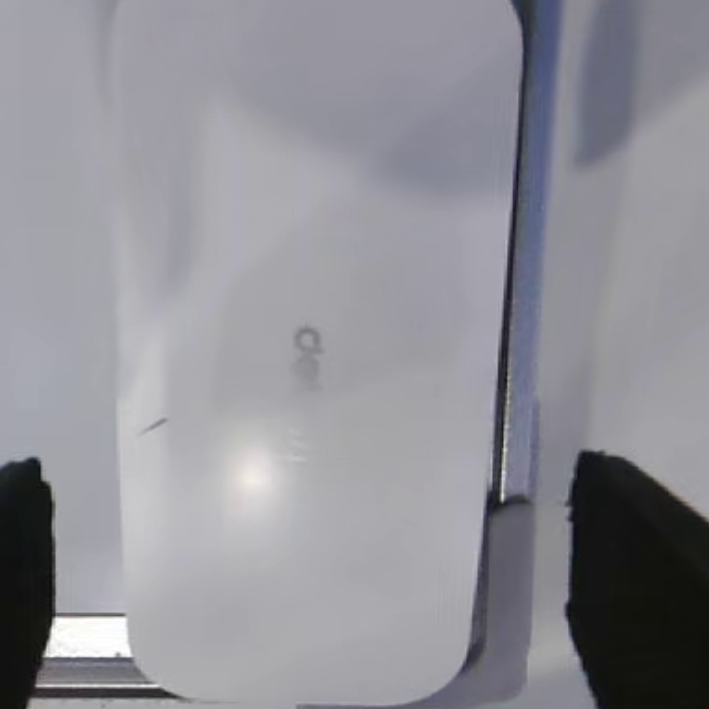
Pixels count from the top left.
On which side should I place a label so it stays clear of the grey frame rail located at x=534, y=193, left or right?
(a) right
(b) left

b

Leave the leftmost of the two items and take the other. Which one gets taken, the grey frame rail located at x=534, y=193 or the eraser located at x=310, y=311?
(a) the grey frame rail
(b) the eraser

a

